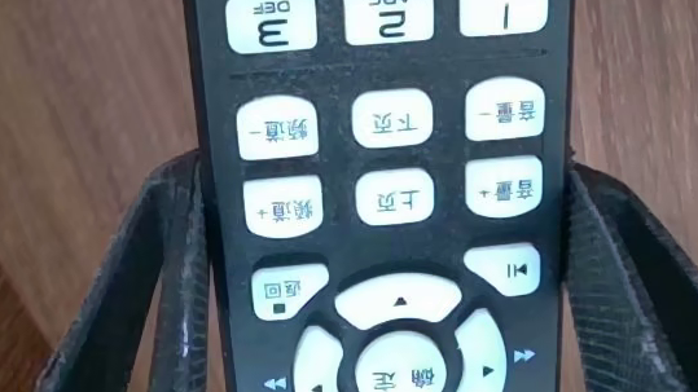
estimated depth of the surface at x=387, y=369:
11.5 centimetres
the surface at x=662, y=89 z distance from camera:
18.7 centimetres
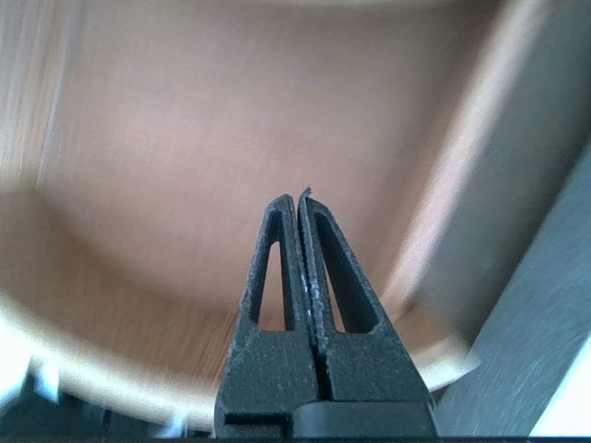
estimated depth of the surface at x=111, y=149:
27.2 centimetres
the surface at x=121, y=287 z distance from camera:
26.6 centimetres
